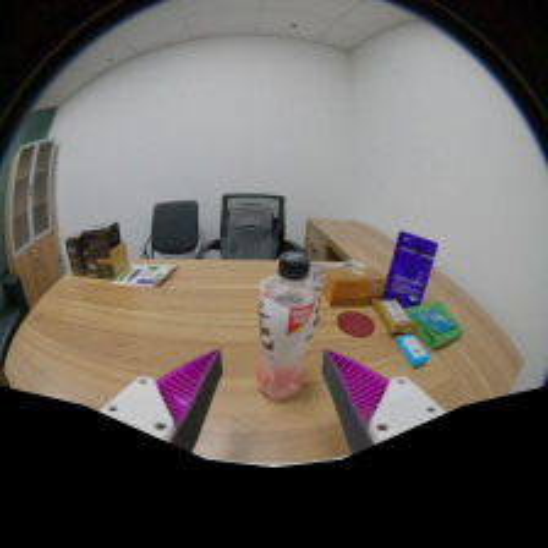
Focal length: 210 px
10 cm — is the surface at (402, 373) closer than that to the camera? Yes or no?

no

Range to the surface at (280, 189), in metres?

1.642 m

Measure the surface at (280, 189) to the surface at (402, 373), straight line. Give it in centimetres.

159.7 cm

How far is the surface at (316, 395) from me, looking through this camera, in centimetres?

28.4 cm

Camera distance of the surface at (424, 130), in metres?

0.708 m

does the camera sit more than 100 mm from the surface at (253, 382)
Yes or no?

yes

